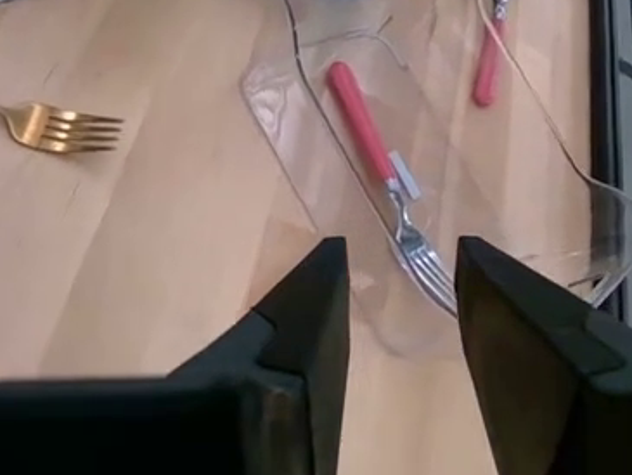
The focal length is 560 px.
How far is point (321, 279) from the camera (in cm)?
8.4
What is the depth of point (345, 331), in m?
0.090
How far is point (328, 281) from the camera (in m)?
0.083
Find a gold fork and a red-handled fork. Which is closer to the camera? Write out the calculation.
Gold fork: pixel (52, 129), depth: about 31.6 cm
Red-handled fork: pixel (418, 255), depth: about 40.1 cm
Compare the depths: 31.6 < 40.1
Closer to the camera: gold fork
